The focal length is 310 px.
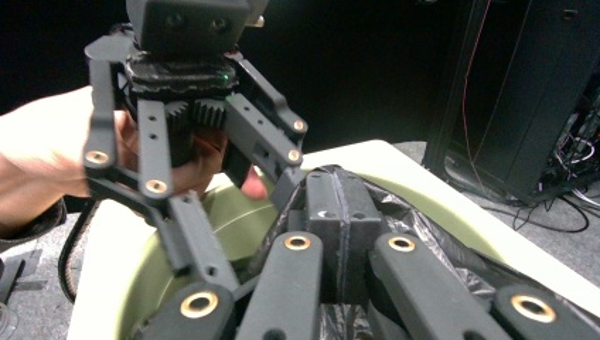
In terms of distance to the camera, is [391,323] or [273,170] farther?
[273,170]

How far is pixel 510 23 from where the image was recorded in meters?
1.269

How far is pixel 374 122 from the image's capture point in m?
1.499

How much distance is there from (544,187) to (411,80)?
860mm

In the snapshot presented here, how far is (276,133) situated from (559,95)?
155.1 centimetres

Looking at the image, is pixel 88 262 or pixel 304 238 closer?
pixel 304 238

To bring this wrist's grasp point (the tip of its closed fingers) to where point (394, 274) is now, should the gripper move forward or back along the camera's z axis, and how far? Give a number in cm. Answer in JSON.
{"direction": "back", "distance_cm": 5.2}

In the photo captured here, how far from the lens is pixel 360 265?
0.264 ft

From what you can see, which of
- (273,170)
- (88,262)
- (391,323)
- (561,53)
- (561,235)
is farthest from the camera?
(561,235)

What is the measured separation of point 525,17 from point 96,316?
163.3 centimetres

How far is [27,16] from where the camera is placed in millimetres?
847

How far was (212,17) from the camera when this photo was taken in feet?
0.481

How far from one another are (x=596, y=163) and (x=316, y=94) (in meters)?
1.547

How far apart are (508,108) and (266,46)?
1.113 meters

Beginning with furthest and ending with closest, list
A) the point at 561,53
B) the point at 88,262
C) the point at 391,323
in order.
the point at 561,53 > the point at 88,262 > the point at 391,323

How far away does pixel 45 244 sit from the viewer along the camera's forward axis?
1320mm

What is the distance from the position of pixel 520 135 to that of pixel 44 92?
73.00 inches

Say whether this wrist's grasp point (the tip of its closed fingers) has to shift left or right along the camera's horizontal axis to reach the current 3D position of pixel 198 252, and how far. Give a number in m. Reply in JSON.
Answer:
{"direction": "left", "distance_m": 0.041}

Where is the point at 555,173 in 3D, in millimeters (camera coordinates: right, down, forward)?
(1264, 18, 1509)

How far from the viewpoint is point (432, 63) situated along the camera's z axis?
144.4 cm

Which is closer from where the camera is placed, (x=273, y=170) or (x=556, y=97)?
(x=273, y=170)

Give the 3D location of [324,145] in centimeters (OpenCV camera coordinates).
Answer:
(11.8, -11.6, 145.3)

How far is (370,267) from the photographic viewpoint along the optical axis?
76mm

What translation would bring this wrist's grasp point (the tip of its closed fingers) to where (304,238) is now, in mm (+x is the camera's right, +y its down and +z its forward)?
(-8, 10, -40)

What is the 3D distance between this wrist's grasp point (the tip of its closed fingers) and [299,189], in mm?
9

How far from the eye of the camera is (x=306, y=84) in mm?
1262

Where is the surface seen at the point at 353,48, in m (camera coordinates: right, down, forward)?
(0.219, -0.496, 1.261)
